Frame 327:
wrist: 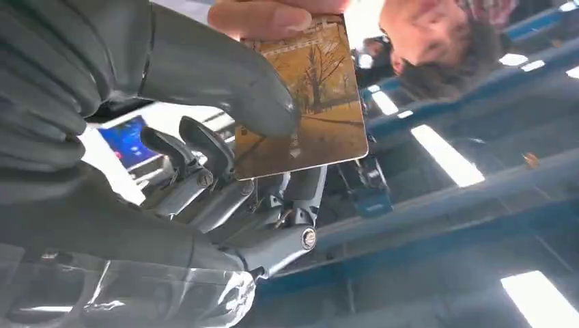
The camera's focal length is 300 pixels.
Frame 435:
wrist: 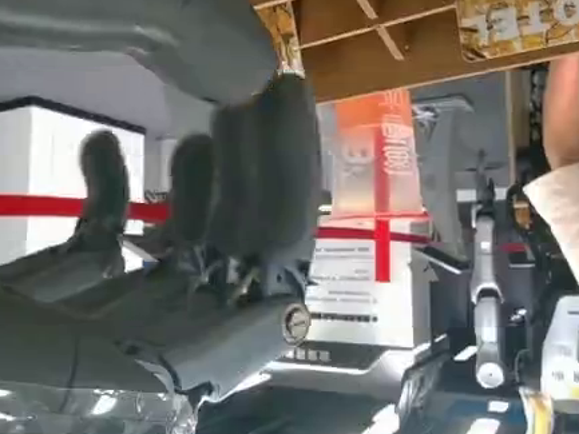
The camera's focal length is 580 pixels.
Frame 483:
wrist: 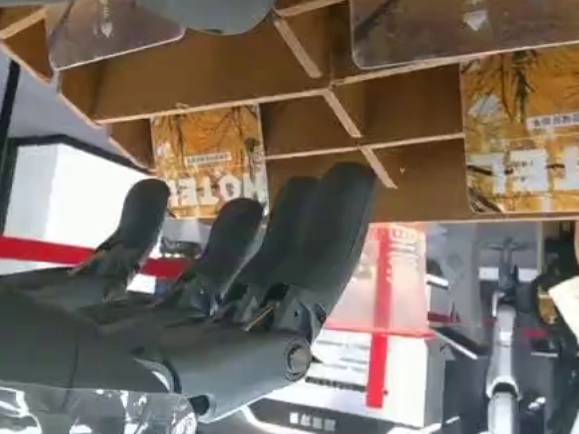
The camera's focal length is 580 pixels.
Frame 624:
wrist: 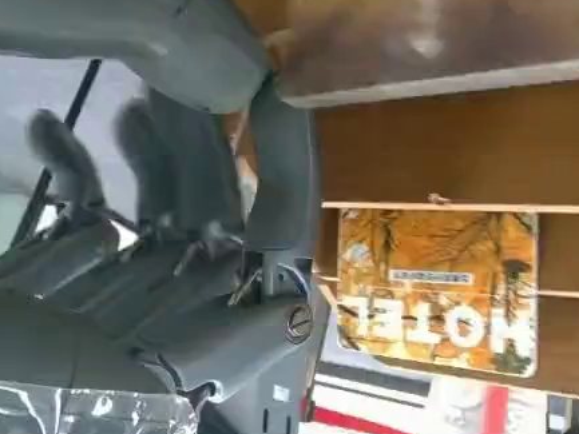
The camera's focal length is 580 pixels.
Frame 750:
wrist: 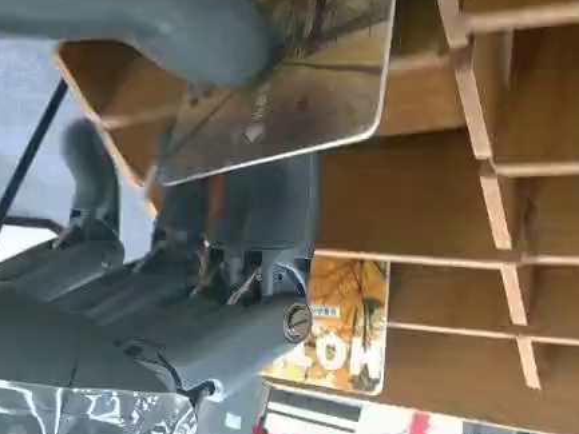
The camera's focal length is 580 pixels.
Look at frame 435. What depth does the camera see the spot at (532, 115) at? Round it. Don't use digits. Seven feet.
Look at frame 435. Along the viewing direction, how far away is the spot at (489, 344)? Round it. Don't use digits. Seven feet.
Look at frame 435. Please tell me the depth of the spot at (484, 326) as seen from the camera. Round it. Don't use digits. Seven feet.
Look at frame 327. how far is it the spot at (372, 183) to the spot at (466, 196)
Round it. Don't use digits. Two feet.
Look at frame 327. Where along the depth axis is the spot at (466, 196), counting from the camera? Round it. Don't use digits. Seven feet.
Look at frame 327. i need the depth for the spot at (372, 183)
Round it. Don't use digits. Seven feet.
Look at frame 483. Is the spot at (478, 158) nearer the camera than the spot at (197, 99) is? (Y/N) Y.
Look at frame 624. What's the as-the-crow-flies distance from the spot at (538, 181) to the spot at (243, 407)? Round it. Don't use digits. Four feet.
